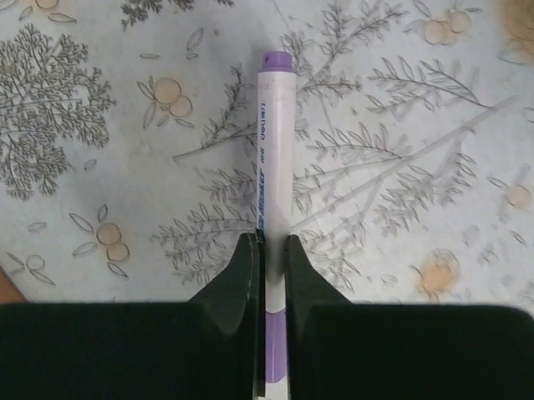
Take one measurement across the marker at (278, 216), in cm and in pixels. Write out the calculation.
Actual size ≈ 1.2 cm
Edge pixels: (258, 216), (292, 217)
Apparent size = √((292 − 258)² + (217 − 216)²) = 34 px
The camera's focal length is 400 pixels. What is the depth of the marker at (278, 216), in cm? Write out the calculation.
Depth = focal length × actual size / apparent size = 400 × 1.2 / 34 = 14.1 cm
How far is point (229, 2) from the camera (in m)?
0.147
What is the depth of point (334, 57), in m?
0.153
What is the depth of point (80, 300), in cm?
16.2
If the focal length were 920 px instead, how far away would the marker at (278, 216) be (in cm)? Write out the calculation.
Depth = focal length × actual size / apparent size = 920 × 1.2 / 34 = 32.5 cm
